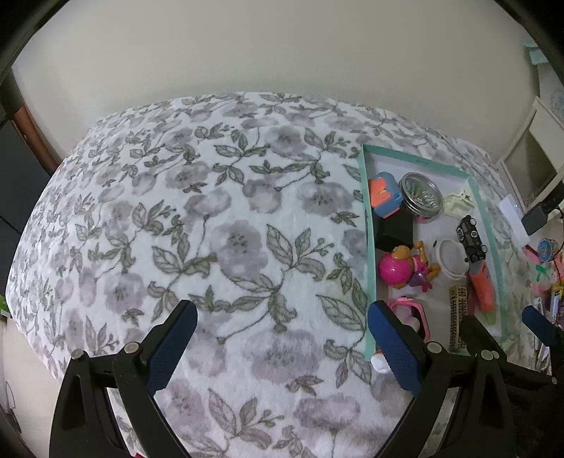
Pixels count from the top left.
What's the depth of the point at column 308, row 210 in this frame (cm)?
27.0
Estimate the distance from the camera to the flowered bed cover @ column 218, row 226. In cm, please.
26.2
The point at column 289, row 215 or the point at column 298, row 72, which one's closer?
point at column 289, row 215
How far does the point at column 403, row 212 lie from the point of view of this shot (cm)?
23.4
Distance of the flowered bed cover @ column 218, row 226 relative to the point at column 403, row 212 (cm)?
23.0
